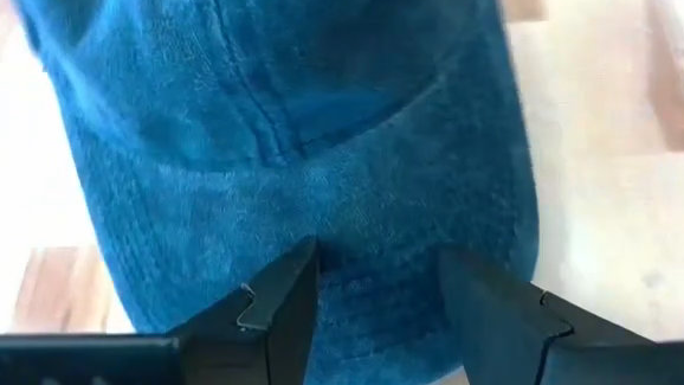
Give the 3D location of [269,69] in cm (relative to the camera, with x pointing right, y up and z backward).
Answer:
(-1.9, 3.3, -10.3)

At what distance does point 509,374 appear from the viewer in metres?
0.07

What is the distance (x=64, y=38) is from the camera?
0.12 meters

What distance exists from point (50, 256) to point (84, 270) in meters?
0.02

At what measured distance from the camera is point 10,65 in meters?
0.18

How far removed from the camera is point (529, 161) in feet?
0.38

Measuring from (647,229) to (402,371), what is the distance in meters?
0.09

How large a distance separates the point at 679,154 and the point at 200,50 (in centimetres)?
15.5

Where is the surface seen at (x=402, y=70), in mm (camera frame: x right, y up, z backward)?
(18, 36, -112)

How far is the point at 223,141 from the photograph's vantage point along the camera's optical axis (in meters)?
0.11

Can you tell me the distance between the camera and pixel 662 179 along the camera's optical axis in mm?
123

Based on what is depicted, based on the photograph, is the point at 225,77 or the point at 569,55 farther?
the point at 569,55

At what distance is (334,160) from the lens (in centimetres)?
11.2

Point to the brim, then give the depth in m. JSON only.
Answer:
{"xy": [375, 332], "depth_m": 0.110}

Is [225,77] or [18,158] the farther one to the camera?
[18,158]

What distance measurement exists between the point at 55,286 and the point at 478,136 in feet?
0.53

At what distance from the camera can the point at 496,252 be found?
10.9cm
